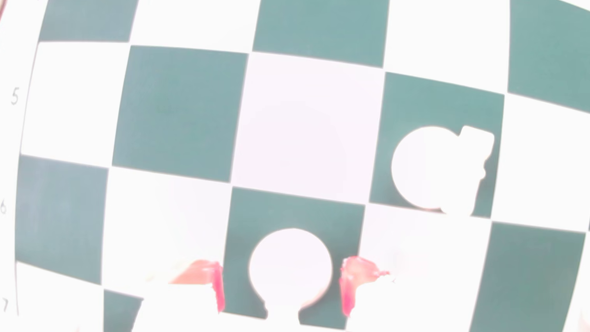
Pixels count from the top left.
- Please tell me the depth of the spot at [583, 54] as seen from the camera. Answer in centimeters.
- 12.5 cm
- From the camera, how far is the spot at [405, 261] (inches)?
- 5.1 in
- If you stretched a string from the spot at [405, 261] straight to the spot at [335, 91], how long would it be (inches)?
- 2.0 in
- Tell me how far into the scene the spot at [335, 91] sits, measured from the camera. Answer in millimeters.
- 129 mm
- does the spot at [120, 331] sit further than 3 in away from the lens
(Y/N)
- Y
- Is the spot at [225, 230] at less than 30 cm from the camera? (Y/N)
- Y
